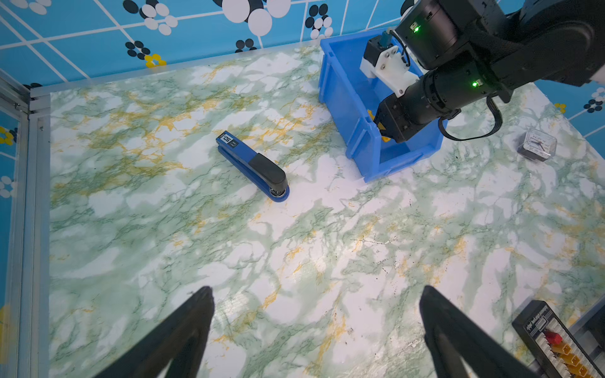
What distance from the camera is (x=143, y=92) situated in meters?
0.406

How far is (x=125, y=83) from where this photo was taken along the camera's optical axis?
16.00 inches

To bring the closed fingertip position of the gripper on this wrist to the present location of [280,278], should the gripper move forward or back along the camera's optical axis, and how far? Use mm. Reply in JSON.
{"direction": "forward", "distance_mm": 231}

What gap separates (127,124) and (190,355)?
0.439 m

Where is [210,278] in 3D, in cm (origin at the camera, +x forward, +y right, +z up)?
(31.1, -15.2, -14.1)

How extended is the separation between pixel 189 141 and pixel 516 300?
0.628 meters

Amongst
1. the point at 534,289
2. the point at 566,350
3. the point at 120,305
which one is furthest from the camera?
the point at 534,289

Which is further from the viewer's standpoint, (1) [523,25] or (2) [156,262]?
(2) [156,262]

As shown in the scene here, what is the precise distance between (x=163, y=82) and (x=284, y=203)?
1.108 ft

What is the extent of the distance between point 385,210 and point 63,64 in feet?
2.099

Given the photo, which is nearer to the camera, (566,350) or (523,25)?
(523,25)

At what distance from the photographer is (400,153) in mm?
439

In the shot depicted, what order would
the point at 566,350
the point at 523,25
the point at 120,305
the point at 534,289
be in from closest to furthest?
the point at 523,25, the point at 120,305, the point at 566,350, the point at 534,289

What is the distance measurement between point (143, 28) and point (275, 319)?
0.530 meters

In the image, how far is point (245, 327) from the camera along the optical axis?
0.296 metres

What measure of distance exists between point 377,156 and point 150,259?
0.370 meters

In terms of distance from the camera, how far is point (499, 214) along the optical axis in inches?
16.62

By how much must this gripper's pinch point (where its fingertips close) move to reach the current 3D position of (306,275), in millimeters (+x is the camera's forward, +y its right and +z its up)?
(237, -11, -94)

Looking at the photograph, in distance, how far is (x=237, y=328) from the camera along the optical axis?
0.963 ft

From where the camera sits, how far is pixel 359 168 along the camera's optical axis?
40.9 cm

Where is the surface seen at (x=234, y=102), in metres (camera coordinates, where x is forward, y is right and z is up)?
(0.430, -0.162, 0.141)

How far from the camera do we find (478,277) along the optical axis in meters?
0.369

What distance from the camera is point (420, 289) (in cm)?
34.7

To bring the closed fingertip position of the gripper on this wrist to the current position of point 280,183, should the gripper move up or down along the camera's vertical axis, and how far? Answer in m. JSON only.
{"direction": "up", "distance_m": 0.041}

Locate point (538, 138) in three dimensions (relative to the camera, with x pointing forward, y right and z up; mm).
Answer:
(483, 514, 80)

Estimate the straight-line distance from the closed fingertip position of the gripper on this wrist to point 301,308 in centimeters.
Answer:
25.7

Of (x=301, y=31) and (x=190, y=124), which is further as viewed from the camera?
(x=301, y=31)
